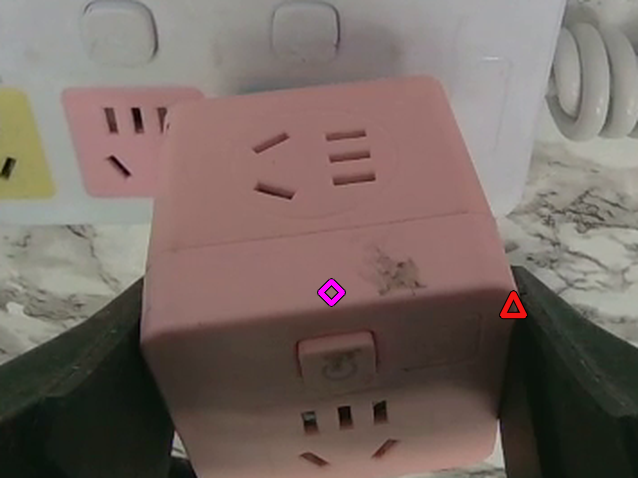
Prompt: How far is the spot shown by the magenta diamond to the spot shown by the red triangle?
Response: 29 millimeters

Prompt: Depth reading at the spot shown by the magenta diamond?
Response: 108 millimeters

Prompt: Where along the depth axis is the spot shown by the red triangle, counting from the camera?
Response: 111 millimeters

